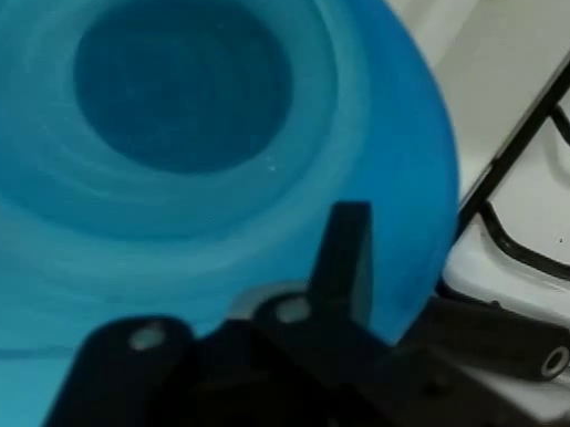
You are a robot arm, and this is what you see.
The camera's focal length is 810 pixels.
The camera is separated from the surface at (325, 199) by eighteen centimetres.
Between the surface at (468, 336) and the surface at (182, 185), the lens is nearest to the surface at (182, 185).
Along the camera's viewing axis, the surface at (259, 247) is nineteen centimetres out.
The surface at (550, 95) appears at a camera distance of thirty-three centimetres.
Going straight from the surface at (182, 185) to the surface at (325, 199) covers three centimetres.
